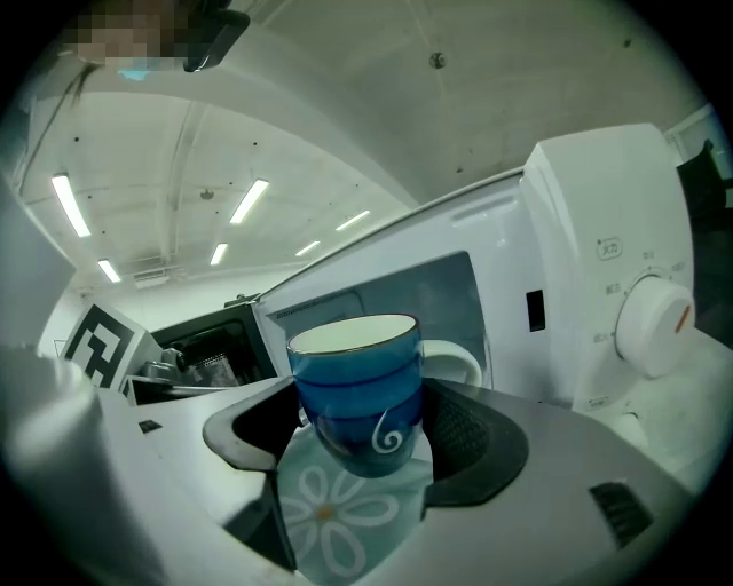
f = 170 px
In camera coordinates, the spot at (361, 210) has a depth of 4.9 meters.
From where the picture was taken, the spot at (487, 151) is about 2.6 meters away.
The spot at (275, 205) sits 3.5 meters from the camera.
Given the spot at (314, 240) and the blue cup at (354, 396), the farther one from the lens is the spot at (314, 240).
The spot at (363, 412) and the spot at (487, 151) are 4.9 meters apart.
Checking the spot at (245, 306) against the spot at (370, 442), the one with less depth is the spot at (370, 442).
